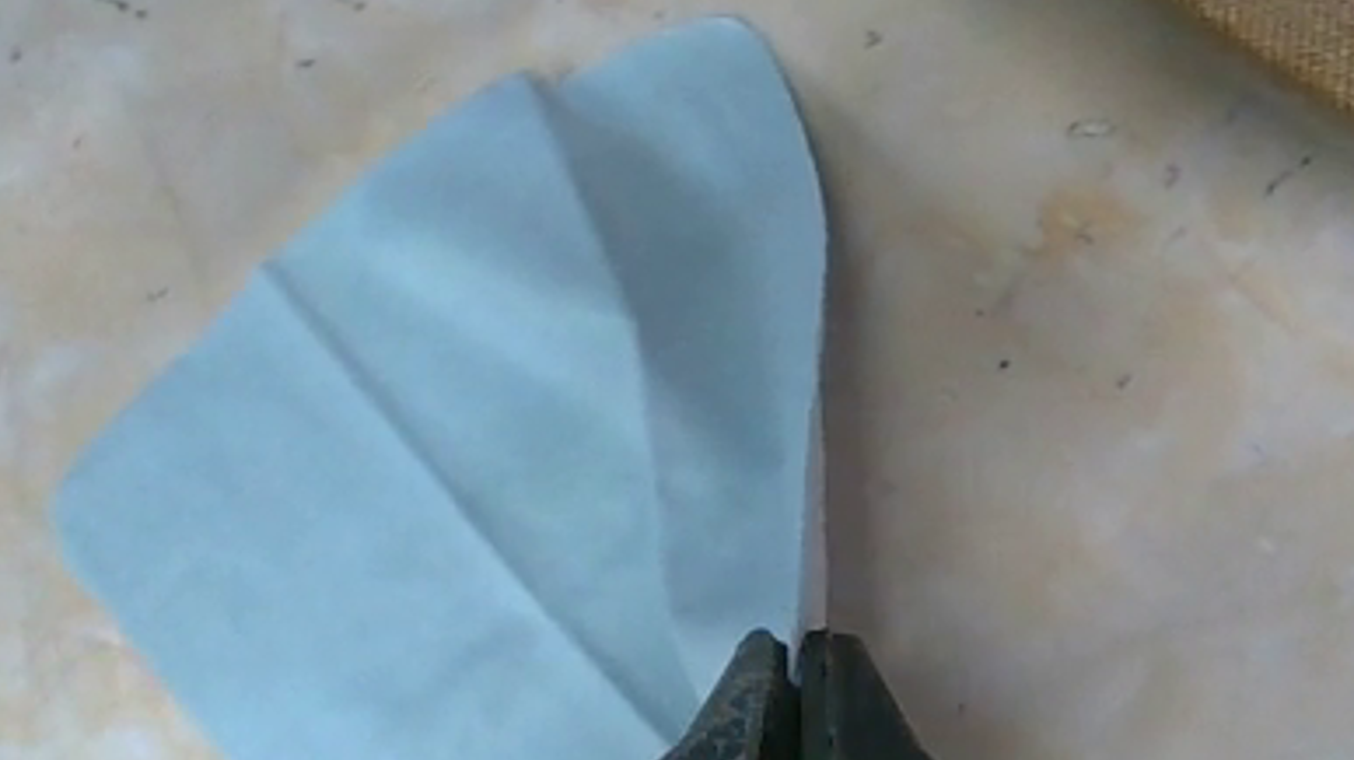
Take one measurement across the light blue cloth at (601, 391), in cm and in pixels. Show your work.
Real size ≈ 11.5 cm
Edges: (204, 724), (819, 210)
Size in the image = √((819 − 204)² + (724 − 210)²) = 802 px
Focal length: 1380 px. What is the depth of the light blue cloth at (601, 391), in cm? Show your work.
Distance = focal length × real size ÷ size in the image = 1380 × 11.5 ÷ 802 = 19.8 cm
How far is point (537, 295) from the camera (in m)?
0.200
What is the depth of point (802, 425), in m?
0.192
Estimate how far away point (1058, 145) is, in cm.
19.7
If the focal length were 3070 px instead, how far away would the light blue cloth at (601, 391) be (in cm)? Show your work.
Distance = focal length × real size ÷ size in the image = 3070 × 11.5 ÷ 802 = 44.0 cm
